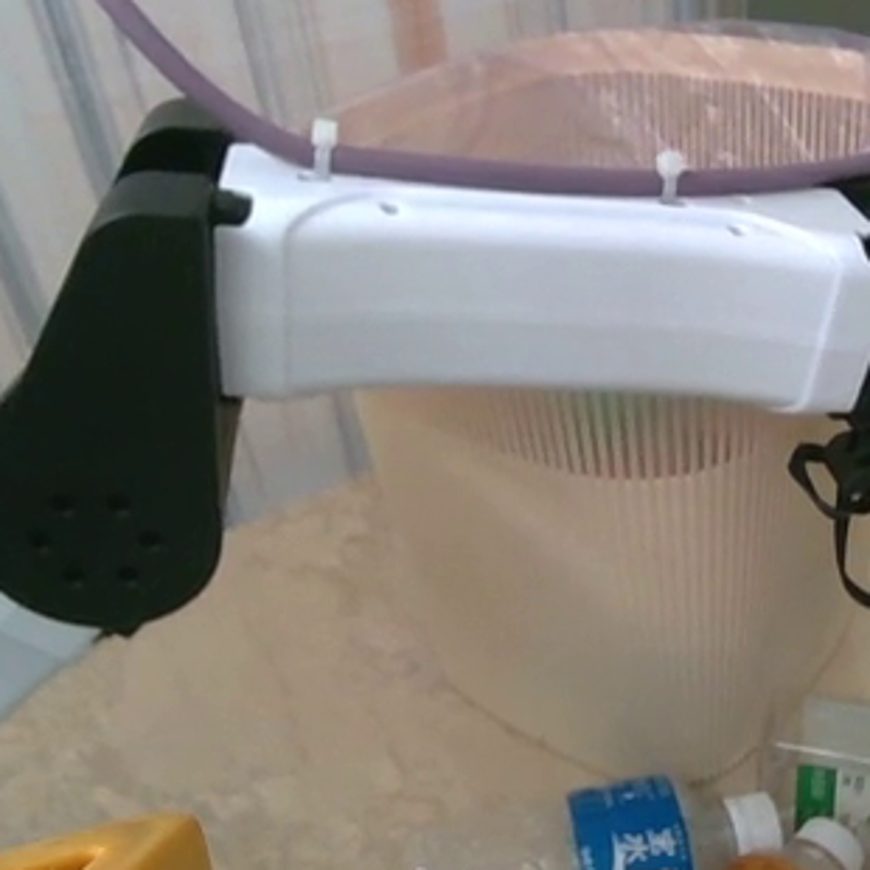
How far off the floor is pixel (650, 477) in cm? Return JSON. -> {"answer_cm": 19.6}
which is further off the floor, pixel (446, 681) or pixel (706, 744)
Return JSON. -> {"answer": "pixel (706, 744)"}
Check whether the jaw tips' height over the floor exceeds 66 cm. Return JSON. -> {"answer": false}
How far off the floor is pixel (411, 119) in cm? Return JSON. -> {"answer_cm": 28.7}
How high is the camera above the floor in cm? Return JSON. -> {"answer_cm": 43.9}
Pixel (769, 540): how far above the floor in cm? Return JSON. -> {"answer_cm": 14.8}
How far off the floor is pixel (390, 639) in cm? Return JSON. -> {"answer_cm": 0.0}
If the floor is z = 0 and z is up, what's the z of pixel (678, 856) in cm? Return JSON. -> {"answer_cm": 5.4}
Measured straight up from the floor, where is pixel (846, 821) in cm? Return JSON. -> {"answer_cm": 2.4}
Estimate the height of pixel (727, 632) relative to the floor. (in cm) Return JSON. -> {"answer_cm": 10.3}
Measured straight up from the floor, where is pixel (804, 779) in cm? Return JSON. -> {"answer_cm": 4.0}
